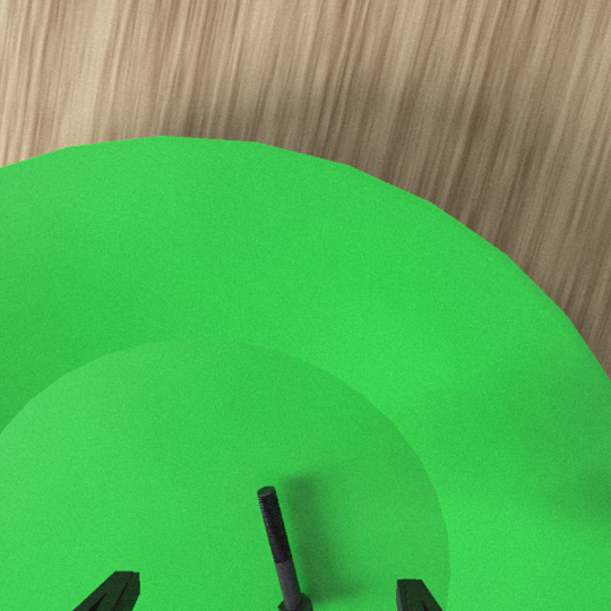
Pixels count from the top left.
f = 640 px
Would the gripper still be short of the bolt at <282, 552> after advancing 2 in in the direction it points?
No
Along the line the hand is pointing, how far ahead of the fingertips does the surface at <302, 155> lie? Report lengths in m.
0.016 m
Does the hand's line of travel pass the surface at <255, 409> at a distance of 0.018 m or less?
No
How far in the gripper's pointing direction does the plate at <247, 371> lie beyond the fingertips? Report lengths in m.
0.034 m
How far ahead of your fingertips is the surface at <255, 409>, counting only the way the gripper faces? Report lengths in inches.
1.3 in
